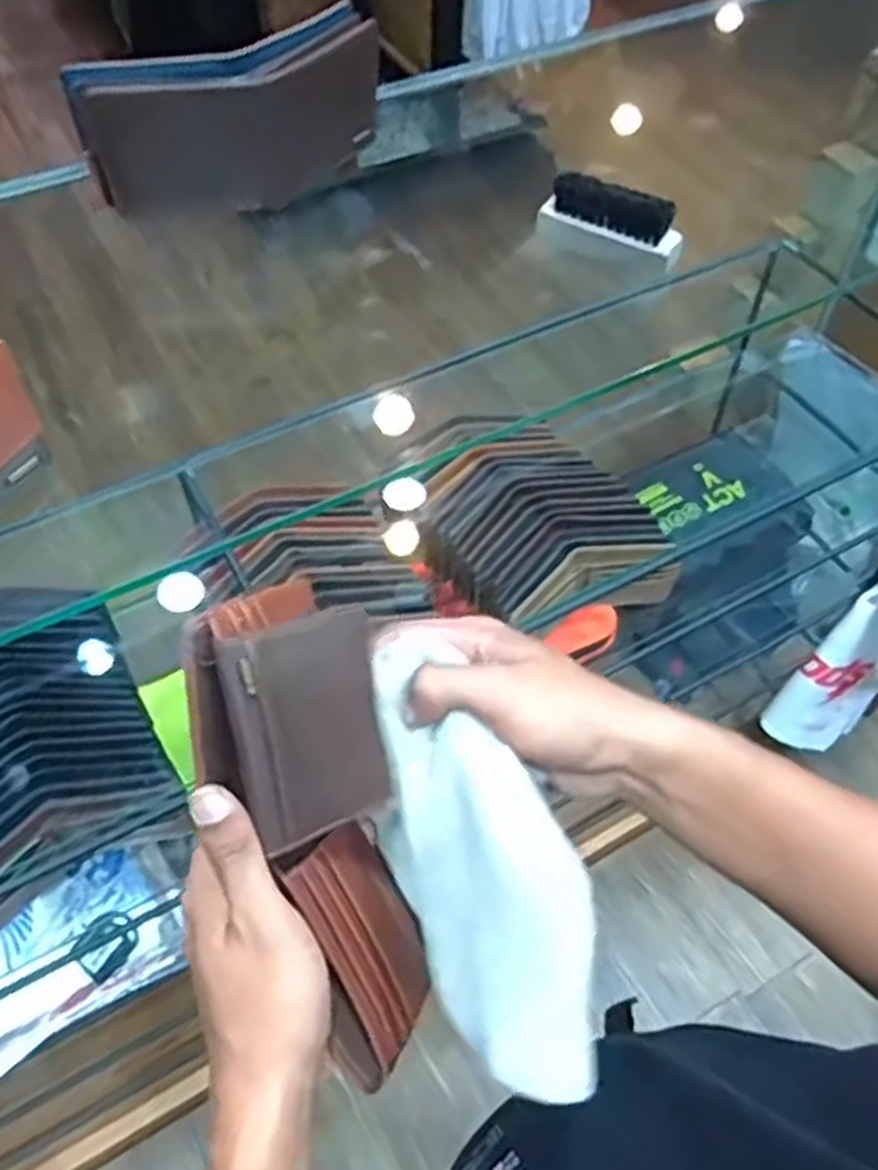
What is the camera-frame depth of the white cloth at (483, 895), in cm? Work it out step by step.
Edge pixels: (395, 633), (573, 1103)
Physical size parallel to the image plane ≈ 21.4 cm
Size in pixels = sqrt((573 - 395)^2 + (1103 - 633)^2) = 503 px
Focal length ≈ 900 px
Depth = focal length * physical size / size in pixels = 900 * 21.4 / 503 = 38.3 cm
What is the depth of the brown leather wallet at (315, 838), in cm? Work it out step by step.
Edge pixels: (282, 583), (369, 1093)
Physical size parallel to the image plane ≈ 23.7 cm
Size in pixels = sqrt((369 - 282)^2 + (1093 - 583)^2) = 517 px
Depth = focal length * physical size / size in pixels = 900 * 23.7 / 517 = 41.3 cm
